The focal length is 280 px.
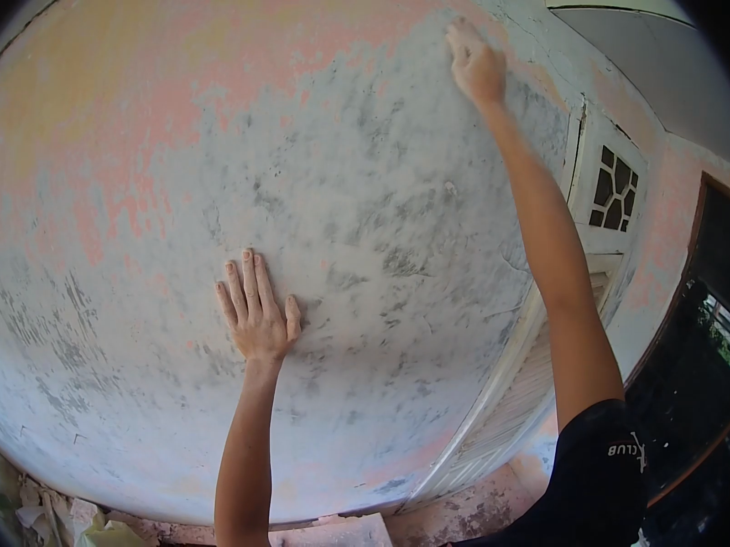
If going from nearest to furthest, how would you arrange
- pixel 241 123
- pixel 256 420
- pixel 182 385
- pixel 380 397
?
pixel 241 123 < pixel 256 420 < pixel 182 385 < pixel 380 397

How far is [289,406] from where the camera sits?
0.500 meters

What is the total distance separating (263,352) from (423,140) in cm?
37.6

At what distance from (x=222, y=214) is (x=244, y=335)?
172 mm

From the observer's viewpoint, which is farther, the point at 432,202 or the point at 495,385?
the point at 495,385

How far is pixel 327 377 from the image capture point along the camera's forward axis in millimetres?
496

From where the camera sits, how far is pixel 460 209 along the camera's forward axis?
41.8cm

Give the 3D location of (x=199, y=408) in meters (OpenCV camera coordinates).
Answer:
(-0.323, 0.264, 0.432)

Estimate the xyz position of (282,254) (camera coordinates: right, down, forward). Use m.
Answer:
(-0.109, -0.026, 0.359)

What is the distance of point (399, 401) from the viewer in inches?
24.05

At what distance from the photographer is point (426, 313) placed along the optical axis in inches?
19.57

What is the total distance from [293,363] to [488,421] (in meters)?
0.863

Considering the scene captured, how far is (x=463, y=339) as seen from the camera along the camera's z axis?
0.575 metres

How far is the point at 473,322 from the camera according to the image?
1.835 ft

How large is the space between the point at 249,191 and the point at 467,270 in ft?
1.246

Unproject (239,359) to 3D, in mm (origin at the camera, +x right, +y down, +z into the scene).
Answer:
(-204, 141, 411)

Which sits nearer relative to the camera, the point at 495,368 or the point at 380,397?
the point at 380,397

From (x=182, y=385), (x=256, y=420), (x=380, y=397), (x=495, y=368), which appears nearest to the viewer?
(x=256, y=420)

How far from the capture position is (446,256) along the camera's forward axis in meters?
0.453

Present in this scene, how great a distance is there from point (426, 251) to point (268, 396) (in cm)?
32.2

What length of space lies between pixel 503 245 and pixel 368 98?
362mm

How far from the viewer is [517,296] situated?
583mm

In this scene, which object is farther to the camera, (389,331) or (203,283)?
(389,331)
